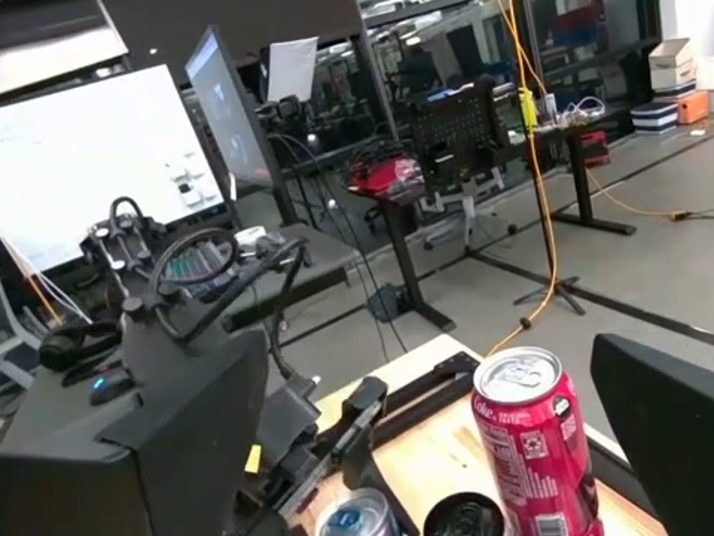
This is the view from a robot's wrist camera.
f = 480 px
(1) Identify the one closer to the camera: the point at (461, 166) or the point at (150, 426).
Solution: the point at (150, 426)
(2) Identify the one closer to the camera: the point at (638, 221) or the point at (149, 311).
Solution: the point at (149, 311)
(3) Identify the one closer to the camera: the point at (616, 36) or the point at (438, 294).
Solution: the point at (438, 294)
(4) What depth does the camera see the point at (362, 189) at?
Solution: 2.81 m
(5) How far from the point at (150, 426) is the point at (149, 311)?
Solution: 0.29 m
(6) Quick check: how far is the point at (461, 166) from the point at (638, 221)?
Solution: 1.55 m
